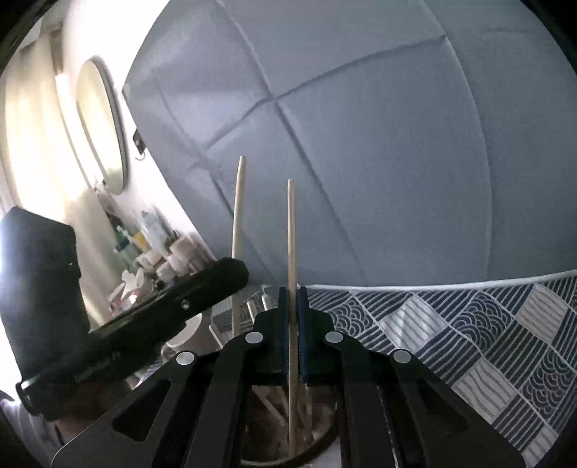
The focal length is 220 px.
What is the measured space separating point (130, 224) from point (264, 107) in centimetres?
93.3

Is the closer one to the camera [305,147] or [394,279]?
[305,147]

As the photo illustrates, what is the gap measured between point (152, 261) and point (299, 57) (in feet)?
2.50

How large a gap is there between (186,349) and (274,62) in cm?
45.9

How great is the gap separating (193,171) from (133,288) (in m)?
0.42

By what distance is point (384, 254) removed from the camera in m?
0.29

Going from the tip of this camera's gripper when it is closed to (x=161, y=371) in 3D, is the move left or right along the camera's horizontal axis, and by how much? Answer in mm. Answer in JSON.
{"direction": "left", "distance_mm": 44}

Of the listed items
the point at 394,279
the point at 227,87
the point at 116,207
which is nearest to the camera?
the point at 227,87

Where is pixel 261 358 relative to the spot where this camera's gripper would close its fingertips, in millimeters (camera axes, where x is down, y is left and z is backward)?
(8, 11, 56)

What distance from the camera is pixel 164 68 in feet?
0.85

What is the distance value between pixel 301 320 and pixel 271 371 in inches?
1.21

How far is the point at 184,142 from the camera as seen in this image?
35.4 cm

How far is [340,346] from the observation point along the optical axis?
73 millimetres

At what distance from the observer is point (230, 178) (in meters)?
0.35

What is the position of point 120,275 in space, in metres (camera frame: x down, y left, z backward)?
(0.172, 0.795, -0.825)

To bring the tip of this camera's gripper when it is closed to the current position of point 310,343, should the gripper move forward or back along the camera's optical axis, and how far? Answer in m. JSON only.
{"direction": "back", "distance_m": 0.050}

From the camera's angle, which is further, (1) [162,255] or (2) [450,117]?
(1) [162,255]

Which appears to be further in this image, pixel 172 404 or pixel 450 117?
pixel 450 117

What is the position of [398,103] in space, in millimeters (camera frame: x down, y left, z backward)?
(-130, -106, -164)

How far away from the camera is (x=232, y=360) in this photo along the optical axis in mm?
66

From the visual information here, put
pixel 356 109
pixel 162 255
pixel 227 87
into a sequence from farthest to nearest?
pixel 162 255
pixel 227 87
pixel 356 109

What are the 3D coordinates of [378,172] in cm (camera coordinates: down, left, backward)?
(-7.4, -10.0, -22.2)

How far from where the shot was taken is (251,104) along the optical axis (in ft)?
0.80

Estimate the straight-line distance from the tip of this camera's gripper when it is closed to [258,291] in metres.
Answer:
0.38

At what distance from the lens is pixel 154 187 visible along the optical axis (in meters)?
0.53

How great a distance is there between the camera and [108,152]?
0.55 meters

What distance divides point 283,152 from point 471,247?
0.27 meters
